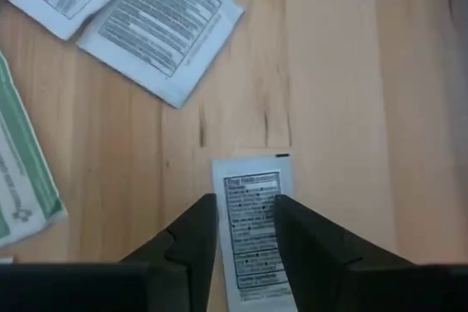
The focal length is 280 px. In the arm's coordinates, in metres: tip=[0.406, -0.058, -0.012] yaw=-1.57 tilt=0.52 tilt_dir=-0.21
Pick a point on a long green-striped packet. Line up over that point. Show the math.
Long green-striped packet: at (3, 187)
Where the gripper would land: (245, 205)
Gap right in the picture ≈ -0.088 m
Gap up in the picture ≈ 0.006 m
Picture right, in the arm's axes = (cos(yaw), sin(yaw)) = (cos(-1.57), sin(-1.57)) = (0.001, -1.000)
Picture up, in the arm's axes = (-sin(yaw), cos(yaw)) = (1.000, 0.001)
Move = gap right × picture right + gap up × picture up = -0.088 × (0.001, -1.000) + 0.006 × (1.000, 0.001) = (0.006, 0.088) m
Goal = tip + move = (0.406, -0.058) + (0.006, 0.088) = (0.412, 0.030) m
Length of the move = √(0.006² + 0.088²) = 0.088 m
Lined up already (within 0.02 m)? 0.088 ≥ 0.02, so no
